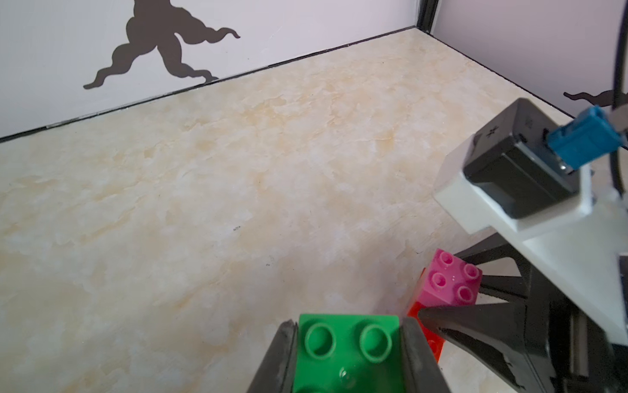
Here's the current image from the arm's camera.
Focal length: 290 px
Compute the depth of point (367, 319) in camera coordinates.
1. 19 centimeters
2. 9 centimeters
3. 6 centimeters
4. 13 centimeters
-> 2
Between point (459, 208) and point (43, 16), which is at greater depth?
1. point (459, 208)
2. point (43, 16)
-> 2
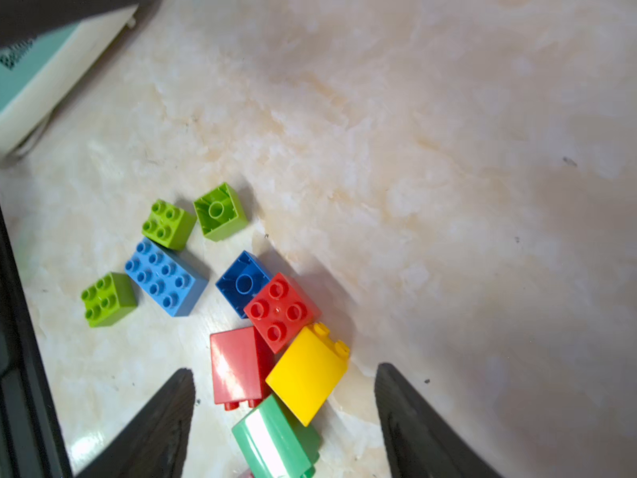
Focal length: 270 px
Compute the depth of point (237, 89) in camera coordinates.
1. 12 centimeters
2. 17 centimeters
3. 25 centimeters
4. 8 centimeters
-> 3
Between point (252, 37) and point (243, 387), which is at greater depth?
1. point (252, 37)
2. point (243, 387)
-> 1
